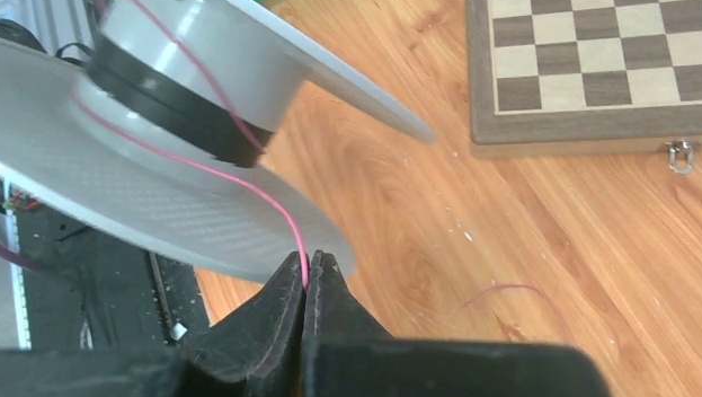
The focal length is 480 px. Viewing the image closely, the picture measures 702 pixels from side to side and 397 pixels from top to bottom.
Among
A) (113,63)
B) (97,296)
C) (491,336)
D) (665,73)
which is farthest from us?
(97,296)

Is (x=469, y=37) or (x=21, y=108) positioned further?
(x=469, y=37)

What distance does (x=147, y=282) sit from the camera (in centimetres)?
40.0

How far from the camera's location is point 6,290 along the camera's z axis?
41.9 cm

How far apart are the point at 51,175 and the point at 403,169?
0.306 m

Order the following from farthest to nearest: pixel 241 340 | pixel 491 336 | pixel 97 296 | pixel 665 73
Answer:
1. pixel 97 296
2. pixel 665 73
3. pixel 491 336
4. pixel 241 340

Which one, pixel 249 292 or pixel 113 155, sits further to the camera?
pixel 249 292

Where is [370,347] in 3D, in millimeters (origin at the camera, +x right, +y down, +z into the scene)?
(1, 11, 34)

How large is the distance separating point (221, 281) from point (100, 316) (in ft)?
0.358

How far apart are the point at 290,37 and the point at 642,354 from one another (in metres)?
0.310

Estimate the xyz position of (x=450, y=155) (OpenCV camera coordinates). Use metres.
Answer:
(0.080, -0.035, 0.397)

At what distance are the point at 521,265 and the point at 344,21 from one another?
28.1cm

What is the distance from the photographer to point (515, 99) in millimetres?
377

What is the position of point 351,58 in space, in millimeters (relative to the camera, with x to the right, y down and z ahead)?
(-1, -131, 453)

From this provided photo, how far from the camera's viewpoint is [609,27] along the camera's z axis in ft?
1.266

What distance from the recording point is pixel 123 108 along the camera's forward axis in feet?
0.537

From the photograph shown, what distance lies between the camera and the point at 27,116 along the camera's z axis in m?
0.142

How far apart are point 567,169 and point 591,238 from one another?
55 mm

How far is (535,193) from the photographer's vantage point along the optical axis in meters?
0.372

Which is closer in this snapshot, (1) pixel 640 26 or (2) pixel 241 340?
(2) pixel 241 340

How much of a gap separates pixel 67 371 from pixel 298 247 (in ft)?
0.415

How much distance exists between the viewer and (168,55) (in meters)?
0.161

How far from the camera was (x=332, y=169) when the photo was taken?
1.348 feet
